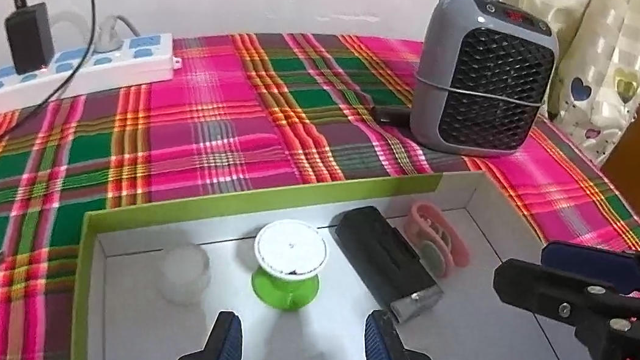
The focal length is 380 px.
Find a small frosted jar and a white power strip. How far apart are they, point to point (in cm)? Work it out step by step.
Small frosted jar: at (185, 273), depth ≈ 16.7 cm
White power strip: at (119, 69), depth ≈ 30.1 cm
Offset across the image ≈ 20.5 cm
Depth offset = 30.1 - 16.7 = 13.4 cm
Distance = sqrt(offset across the image^2 + depth offset^2) = sqrt(20.5^2 + 13.4^2) = 24.5 cm
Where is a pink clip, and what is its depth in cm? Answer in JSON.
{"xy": [441, 233], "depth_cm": 21.0}
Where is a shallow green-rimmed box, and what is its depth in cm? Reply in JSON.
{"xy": [92, 275], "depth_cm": 16.1}
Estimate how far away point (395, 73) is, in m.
0.400
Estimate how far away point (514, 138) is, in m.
0.273
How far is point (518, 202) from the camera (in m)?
0.263
